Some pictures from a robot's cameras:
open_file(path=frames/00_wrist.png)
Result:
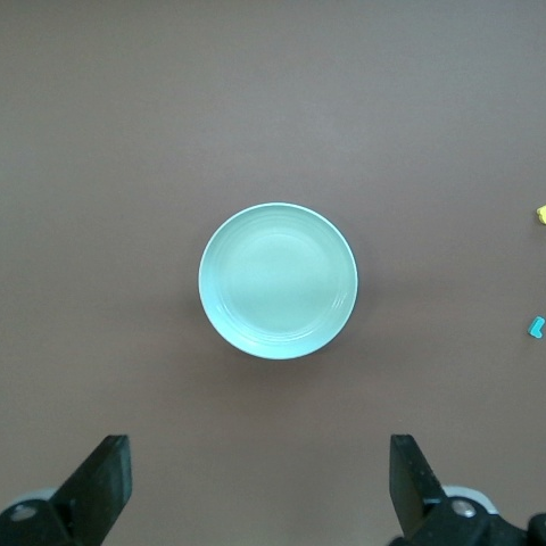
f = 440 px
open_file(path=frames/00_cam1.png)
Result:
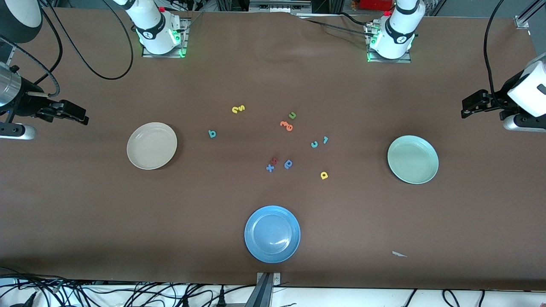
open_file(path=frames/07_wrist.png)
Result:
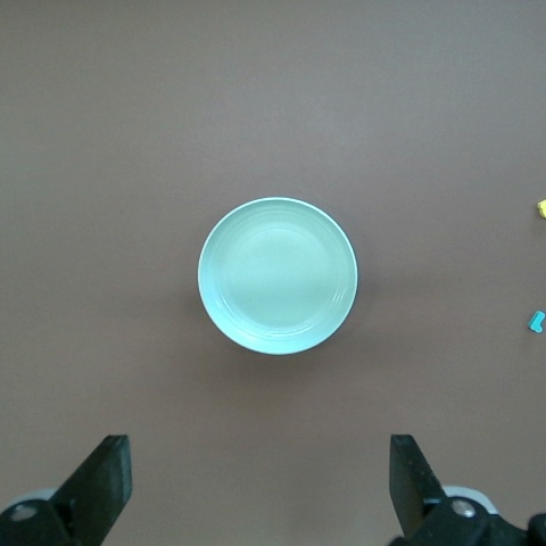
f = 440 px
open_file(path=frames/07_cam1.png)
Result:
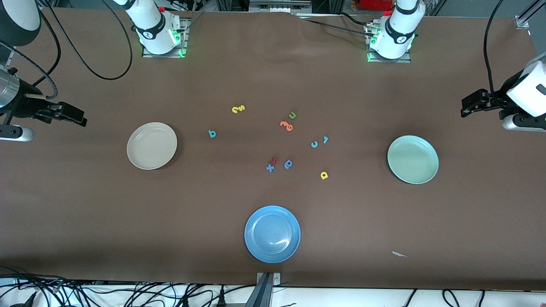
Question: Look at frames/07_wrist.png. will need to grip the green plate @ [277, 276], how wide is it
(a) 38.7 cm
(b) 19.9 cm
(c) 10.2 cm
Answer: (b) 19.9 cm

